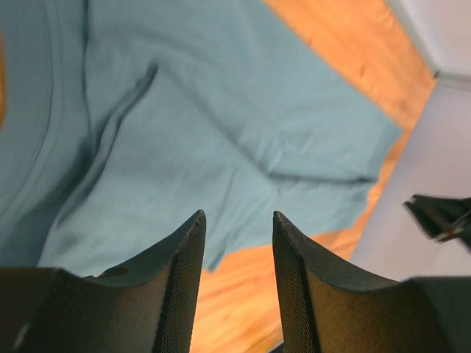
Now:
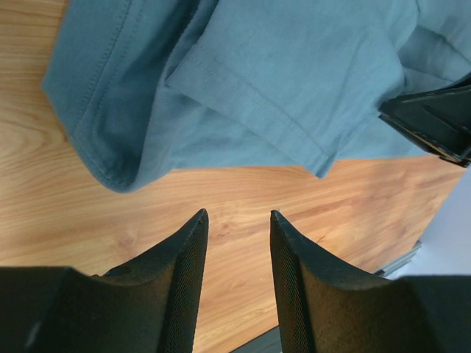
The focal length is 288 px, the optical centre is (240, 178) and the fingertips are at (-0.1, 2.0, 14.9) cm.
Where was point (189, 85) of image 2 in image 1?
[78, 225]
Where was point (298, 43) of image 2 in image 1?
[176, 183]
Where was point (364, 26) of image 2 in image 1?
[235, 164]
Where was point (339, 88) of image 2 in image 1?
[220, 205]
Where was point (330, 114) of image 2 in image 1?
[214, 224]
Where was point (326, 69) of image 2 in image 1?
[205, 194]
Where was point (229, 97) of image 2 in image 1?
[116, 229]
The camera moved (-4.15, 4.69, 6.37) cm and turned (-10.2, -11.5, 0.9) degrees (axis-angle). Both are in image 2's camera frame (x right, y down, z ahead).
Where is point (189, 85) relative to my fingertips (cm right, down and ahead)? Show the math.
In image 1: (78, 225)
Lens distortion: small
Without the rotation = (78, 225) rotated by (10.2, 11.5, -0.9) degrees = (149, 173)
Disparity in y = 173 - 85 = 88 px
Pixels from centre = 173 - 178 = -5 px
Depth = (focal length * move down - pixels from centre * move ahead) / disparity = (288 * 4.69 - (-5) * 6.37) / 88 = (1350.72 - (-31.85)) / 88 = 1382.57 / 88 = 15.7 cm
Right of the camera = (x - centre x) * depth / focal length = (189 - 240) * 15.7 / 288 = -2.8 cm
Down from the camera = (y - centre y) * depth / focal length = (85 - 178) * 15.7 / 288 = -5.1 cm
From the fingertips = (right, down, depth) - fingertips = (-2.8, -5.1, 15.7) - (-0.1, 2.0, 14.9) = (-2.7, -7.1, 0.8) cm
Between the fingers? no
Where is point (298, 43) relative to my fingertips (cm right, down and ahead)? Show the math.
In image 1: (176, 183)
Lens distortion: small
Without the rotation = (176, 183) rotated by (10.2, 11.5, -0.9) degrees = (234, 132)
Disparity in y = 132 - 43 = 89 px
Pixels from centre = 132 - 178 = -46 px
Depth = (focal length * move down - pixels from centre * move ahead) / disparity = (288 * 4.69 - (-46) * 6.37) / 89 = (1350.72 - (-293.02)) / 89 = 1643.74 / 89 = 18.5 cm
Right of the camera = (x - centre x) * depth / focal length = (298 - 240) * 18.5 / 288 = 3.7 cm
Down from the camera = (y - centre y) * depth / focal length = (43 - 178) * 18.5 / 288 = -8.7 cm
From the fingertips = (right, down, depth) - fingertips = (3.7, -8.7, 18.5) - (-0.1, 2.0, 14.9) = (3.8, -10.7, 3.6) cm
Between the fingers? no
